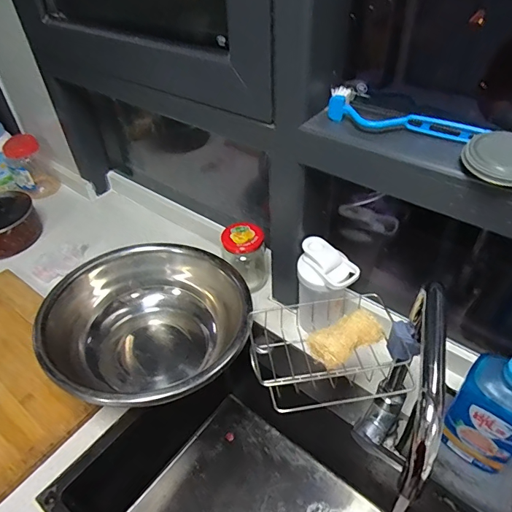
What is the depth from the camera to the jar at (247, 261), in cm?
83.1
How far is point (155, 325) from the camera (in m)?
0.646
